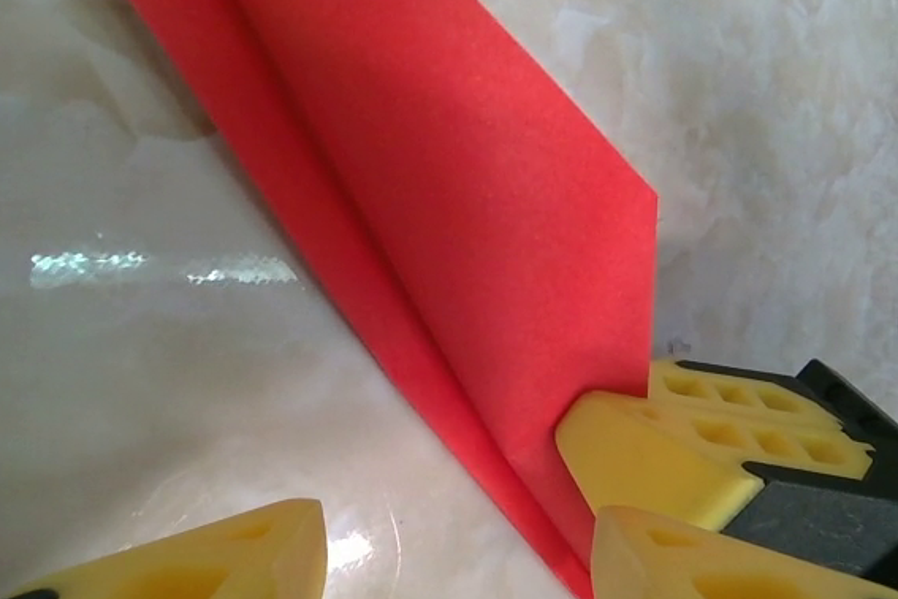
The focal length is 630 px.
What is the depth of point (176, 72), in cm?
10.0
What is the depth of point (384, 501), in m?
0.134
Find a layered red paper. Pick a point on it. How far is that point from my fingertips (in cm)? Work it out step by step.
Where the fingertips would meet: pixel (462, 532), depth ≈ 9.4 cm
Layered red paper: pixel (455, 203), depth ≈ 11.1 cm
Ahead = object depth − fingertip depth = 11.1 − 9.4 = 1.7 cm
Right of the fingertips ≈ -0.1 cm
Down from the fingertips ≈ -5.2 cm
Distance = √(ahead² + right² + down²) = √(1.7² + (-0.1)² + (-5.2)²) = 5.5 cm
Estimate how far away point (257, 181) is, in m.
0.108
